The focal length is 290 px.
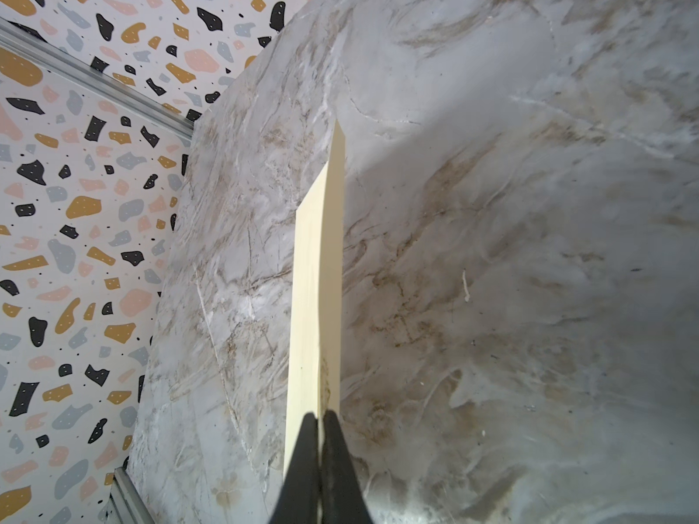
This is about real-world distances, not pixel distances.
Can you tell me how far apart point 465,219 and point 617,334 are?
9.1 cm

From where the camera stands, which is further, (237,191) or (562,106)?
(237,191)

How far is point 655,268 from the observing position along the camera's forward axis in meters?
0.144

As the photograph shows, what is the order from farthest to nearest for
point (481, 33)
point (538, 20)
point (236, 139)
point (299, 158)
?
point (236, 139)
point (299, 158)
point (481, 33)
point (538, 20)

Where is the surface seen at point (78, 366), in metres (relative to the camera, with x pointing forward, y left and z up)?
(0.524, 0.530, -0.191)

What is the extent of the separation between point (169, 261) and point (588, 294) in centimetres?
66.1

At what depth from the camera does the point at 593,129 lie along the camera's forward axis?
0.169m

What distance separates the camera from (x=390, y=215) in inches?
9.54

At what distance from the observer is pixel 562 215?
0.169 meters

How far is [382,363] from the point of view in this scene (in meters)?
0.220

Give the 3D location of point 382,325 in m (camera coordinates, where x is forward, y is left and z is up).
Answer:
(0.225, -0.024, -0.044)

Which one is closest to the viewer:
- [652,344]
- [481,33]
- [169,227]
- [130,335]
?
[652,344]

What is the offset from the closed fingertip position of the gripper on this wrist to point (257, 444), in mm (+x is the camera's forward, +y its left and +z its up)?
(197, 83, -123)

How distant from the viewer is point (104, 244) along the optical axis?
0.573m

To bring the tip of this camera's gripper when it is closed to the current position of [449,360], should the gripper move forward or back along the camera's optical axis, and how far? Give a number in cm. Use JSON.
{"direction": "forward", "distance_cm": 9.6}

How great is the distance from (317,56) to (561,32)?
269 mm

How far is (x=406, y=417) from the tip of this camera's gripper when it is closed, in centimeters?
12.5

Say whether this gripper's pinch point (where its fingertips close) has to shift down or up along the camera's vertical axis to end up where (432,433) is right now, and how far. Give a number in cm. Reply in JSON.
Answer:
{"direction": "down", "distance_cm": 4.9}

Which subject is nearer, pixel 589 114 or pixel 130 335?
pixel 589 114

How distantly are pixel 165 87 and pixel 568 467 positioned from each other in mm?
816

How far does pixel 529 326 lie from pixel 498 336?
1.6 cm

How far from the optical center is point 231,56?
0.534 metres

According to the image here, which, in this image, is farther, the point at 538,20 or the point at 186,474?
the point at 186,474

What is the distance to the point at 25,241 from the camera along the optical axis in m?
0.485

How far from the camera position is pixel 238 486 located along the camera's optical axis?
0.295 metres

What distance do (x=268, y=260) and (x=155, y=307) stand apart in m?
0.463

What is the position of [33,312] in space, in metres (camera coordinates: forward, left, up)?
(0.484, 0.581, -0.088)
